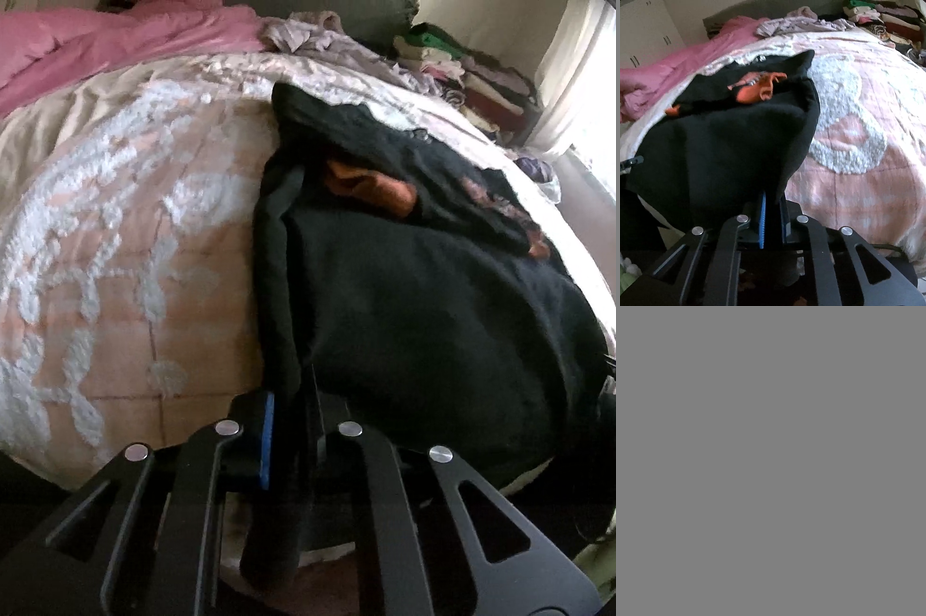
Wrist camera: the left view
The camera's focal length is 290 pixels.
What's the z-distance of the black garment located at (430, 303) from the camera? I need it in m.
0.165 m

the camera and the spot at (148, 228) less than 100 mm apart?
No

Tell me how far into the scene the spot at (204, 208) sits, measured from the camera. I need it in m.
0.165 m

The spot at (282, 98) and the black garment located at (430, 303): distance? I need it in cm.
25.2 cm

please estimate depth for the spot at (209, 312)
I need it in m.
0.135 m

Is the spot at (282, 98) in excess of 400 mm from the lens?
No

